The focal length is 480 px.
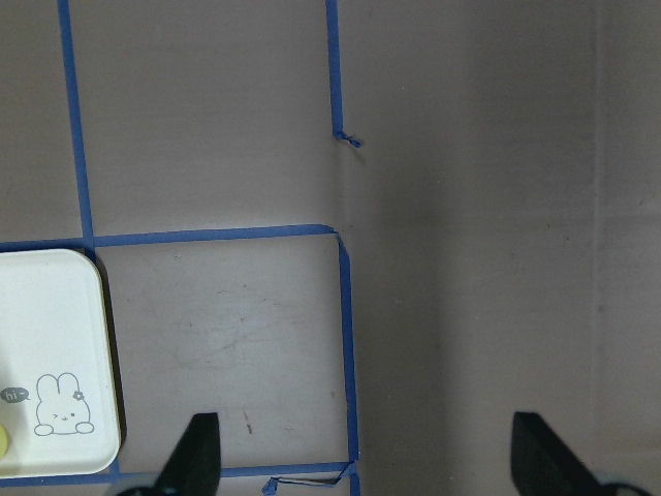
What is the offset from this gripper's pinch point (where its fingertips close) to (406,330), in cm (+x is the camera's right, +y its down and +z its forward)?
(5.8, 2.0, 30.3)

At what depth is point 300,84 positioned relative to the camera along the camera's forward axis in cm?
43.5

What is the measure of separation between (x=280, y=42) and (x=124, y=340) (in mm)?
316

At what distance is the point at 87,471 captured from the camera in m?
0.476

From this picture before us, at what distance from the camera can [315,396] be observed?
471mm

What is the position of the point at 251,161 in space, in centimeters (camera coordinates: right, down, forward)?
(-7.5, -8.2, 44.3)

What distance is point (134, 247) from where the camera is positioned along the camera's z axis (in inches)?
17.81

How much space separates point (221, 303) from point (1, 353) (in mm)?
220

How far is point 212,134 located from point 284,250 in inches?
4.93

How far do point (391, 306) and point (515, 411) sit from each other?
16.3cm

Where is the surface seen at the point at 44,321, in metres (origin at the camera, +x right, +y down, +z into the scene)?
(-0.277, 0.069, 0.459)

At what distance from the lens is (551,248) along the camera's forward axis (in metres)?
0.454

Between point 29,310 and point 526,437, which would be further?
point 29,310

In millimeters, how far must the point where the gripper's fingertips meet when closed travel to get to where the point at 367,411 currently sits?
330

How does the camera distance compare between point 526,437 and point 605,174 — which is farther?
point 605,174

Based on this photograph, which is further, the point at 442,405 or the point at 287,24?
the point at 442,405

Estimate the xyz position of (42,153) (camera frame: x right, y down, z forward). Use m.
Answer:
(-0.268, -0.089, 0.441)

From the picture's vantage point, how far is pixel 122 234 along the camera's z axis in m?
0.451

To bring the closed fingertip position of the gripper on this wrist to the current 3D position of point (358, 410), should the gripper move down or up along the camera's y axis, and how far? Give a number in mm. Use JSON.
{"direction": "down", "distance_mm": 101}

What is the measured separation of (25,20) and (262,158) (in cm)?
24.5

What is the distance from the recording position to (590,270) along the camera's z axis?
456 mm

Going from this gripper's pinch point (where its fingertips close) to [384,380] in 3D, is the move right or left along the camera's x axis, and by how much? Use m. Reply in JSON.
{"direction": "right", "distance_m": 0.038}

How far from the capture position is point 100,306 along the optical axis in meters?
0.454

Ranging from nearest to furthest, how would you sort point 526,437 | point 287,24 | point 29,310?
point 526,437 → point 287,24 → point 29,310

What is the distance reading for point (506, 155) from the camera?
443mm

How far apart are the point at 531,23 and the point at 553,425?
38.3 cm

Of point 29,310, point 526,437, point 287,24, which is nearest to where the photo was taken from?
point 526,437
